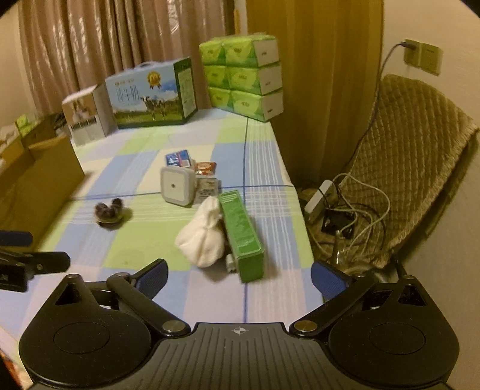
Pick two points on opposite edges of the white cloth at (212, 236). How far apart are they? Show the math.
Actual size ~ 5.4 cm
Endpoints: (191, 220), (224, 246)
Apparent size = sqrt((224 - 191)**2 + (246 - 220)**2) = 42 px
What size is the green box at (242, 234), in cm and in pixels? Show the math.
Actual size ~ 12.6 cm
Endpoints: (229, 191), (256, 279)
Apparent size = sqrt((256 - 229)**2 + (279 - 191)**2) = 92 px
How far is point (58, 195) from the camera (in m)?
0.403
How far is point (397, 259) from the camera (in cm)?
40.8
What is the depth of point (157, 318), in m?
0.060
